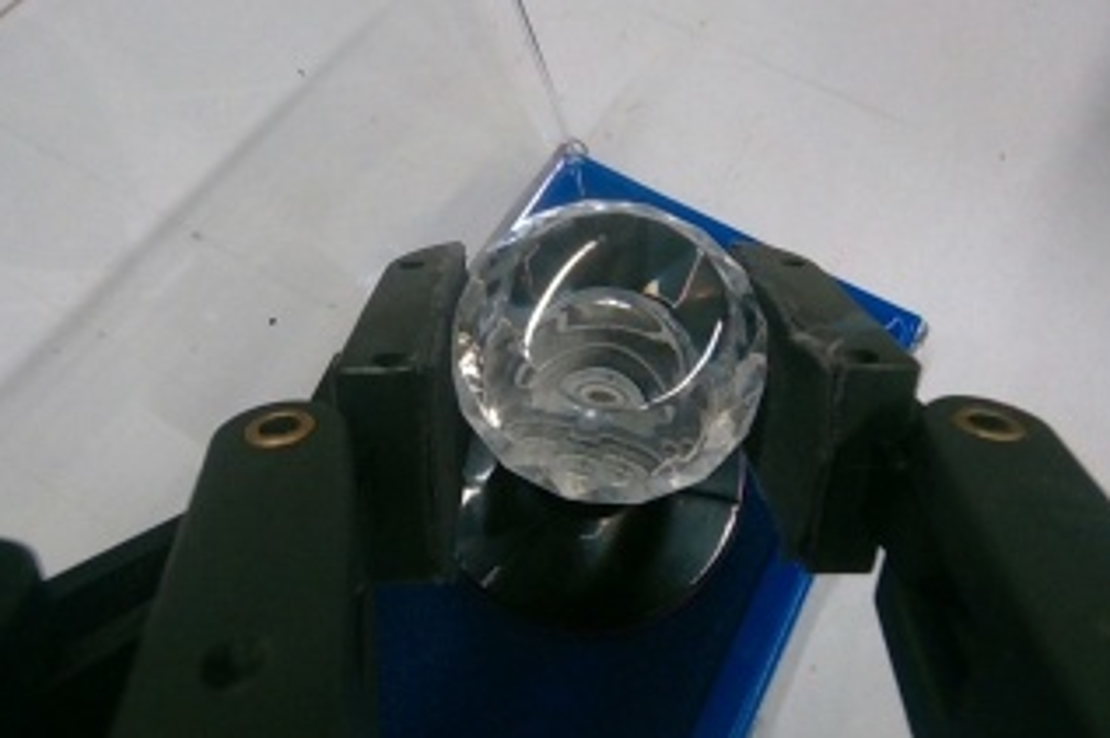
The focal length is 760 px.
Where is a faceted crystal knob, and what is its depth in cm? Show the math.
Position in the image: (611, 337)
Endpoints: (456, 351), (765, 351)
Size in the image = 765 − 456 = 309 px
Real size ≈ 3.5 cm
Distance = focal length × real size / size in the image = 760 × 3.5 / 309 = 8.6 cm
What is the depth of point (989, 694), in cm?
5.8
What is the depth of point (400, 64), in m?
0.20
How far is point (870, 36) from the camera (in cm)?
20.8
